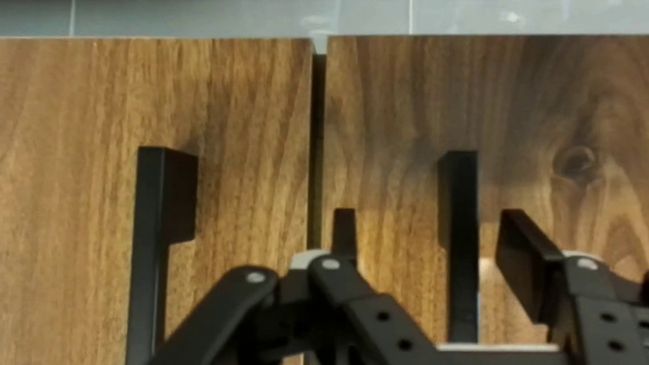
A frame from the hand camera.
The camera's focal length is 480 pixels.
What's the depth to the black handle @ (x=461, y=248)?
A: 147 millimetres
B: 215 millimetres
A
Range to point (x=430, y=62)?
A: 60 millimetres
B: 332 millimetres
C: 106 millimetres
D: 187 millimetres
D
Camera distance of point (x=328, y=193)?
A: 185 millimetres
B: 801 millimetres
C: 89 millimetres
D: 384 millimetres
A
how far is it point (x=275, y=246) to the black handle @ (x=461, y=248)
A: 70 millimetres
B: 126 millimetres
C: 224 millimetres
A
